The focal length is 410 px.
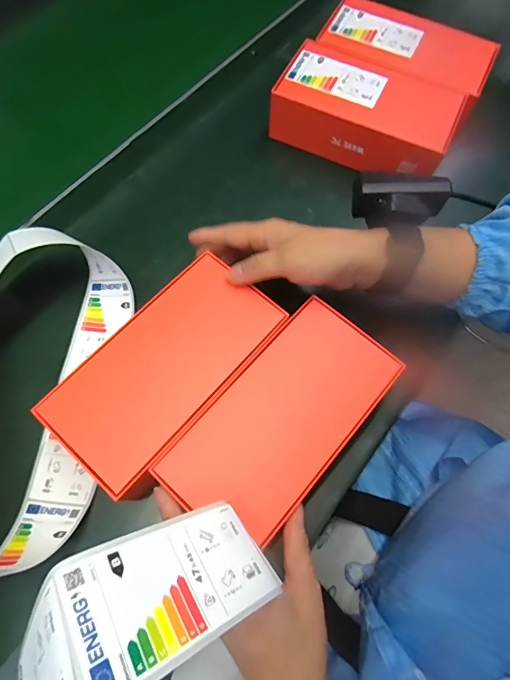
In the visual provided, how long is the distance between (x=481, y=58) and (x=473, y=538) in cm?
46.2

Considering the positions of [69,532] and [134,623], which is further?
[69,532]

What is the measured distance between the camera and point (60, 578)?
0.524ft

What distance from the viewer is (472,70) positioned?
0.42m

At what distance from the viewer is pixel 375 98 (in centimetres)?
40.4

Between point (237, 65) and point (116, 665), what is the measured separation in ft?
1.87

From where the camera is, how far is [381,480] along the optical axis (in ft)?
1.37

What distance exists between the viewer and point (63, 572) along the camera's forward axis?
0.530ft

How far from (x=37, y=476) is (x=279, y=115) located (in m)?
0.41

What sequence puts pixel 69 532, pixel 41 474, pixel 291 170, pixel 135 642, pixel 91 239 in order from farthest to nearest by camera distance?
1. pixel 291 170
2. pixel 91 239
3. pixel 41 474
4. pixel 69 532
5. pixel 135 642

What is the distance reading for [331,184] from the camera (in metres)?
0.44

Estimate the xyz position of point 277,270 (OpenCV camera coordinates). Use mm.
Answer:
(17, -52, 301)

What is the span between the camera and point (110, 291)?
379mm

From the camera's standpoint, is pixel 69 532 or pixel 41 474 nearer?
pixel 69 532

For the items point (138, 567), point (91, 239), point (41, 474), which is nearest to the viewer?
point (138, 567)

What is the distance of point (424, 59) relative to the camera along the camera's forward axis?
427 millimetres

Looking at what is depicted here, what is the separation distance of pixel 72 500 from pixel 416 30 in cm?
57.3

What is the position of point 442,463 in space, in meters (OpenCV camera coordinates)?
(0.172, 0.113, 0.372)

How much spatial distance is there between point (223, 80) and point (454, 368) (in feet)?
3.10

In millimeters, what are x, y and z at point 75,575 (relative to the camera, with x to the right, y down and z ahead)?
(-72, 94, 162)

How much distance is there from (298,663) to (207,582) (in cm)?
10.9

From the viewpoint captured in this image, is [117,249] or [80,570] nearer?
[80,570]

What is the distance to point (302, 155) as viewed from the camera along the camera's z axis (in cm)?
45.2
